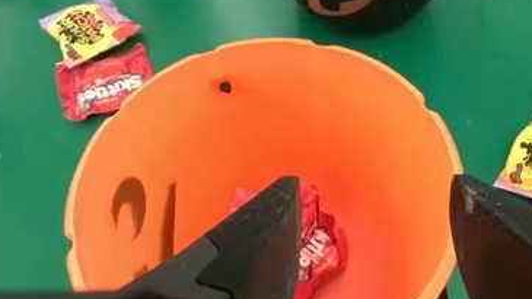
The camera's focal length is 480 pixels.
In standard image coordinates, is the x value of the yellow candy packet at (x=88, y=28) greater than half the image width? no
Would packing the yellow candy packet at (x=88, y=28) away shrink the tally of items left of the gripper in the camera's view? yes
